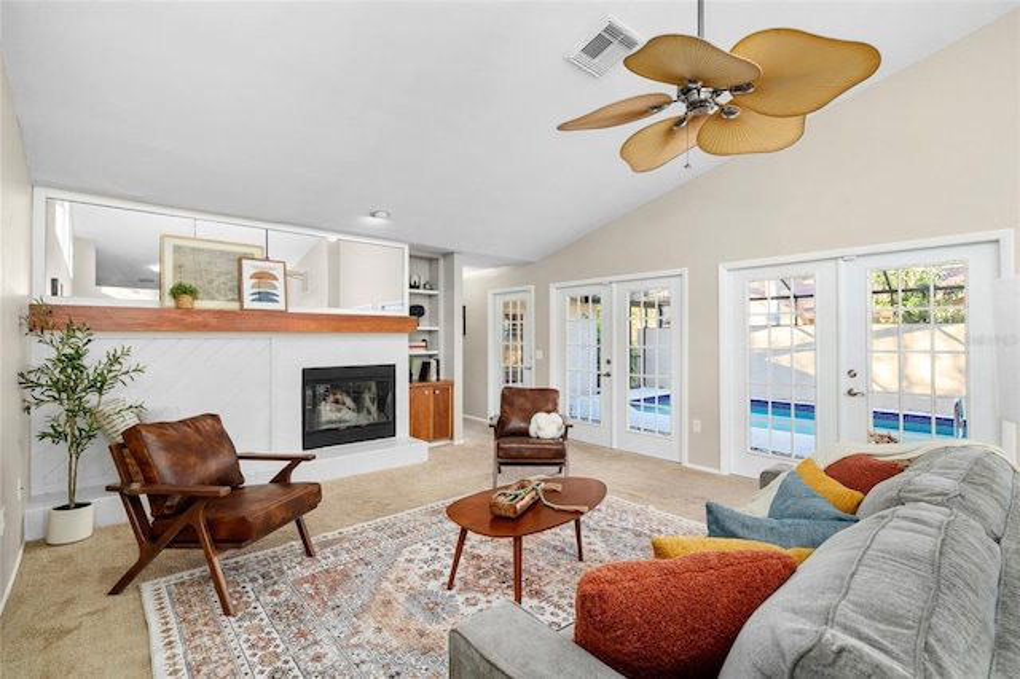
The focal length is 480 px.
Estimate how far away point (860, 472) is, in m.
1.97
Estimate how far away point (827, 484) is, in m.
1.80
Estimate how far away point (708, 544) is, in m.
1.17
